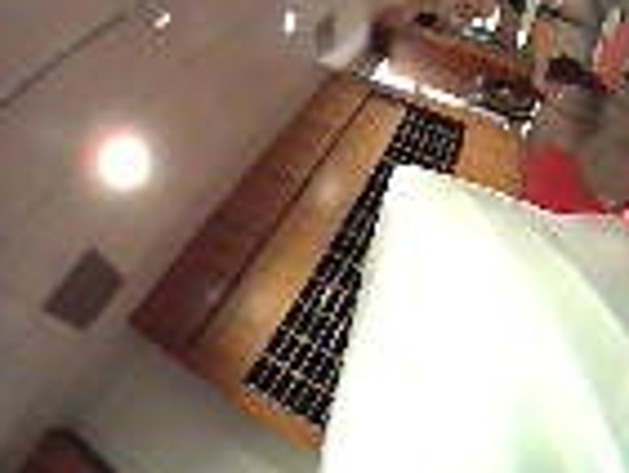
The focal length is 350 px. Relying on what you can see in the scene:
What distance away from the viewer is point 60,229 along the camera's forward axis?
6.462 ft

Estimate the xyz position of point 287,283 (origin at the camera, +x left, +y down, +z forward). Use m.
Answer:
(0.244, 0.440, 3.228)

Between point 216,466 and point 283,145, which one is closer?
point 216,466

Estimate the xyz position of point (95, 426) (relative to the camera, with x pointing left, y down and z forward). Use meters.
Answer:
(2.214, 1.985, 2.816)

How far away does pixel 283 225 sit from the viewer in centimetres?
350.7

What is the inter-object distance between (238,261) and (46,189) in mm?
1898

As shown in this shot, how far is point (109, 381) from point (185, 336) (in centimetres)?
110.3

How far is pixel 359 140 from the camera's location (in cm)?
398.1

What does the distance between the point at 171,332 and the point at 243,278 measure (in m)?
0.863

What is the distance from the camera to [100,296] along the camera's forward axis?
8.528ft

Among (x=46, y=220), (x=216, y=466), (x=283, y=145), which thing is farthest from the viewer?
(x=283, y=145)

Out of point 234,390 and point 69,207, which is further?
point 234,390

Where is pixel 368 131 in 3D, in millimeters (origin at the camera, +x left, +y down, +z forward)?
(-651, -1247, 4040)

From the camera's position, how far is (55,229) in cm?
193.6

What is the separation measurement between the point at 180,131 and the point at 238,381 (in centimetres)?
217.9

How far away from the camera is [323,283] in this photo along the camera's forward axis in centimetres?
325.3

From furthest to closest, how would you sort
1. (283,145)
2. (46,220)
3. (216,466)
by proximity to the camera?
1. (283,145)
2. (216,466)
3. (46,220)

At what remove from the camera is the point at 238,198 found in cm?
364.0

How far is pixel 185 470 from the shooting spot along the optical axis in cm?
266.8

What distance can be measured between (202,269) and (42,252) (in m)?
1.588

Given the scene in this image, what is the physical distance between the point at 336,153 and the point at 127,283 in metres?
2.610

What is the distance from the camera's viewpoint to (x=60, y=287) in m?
2.169
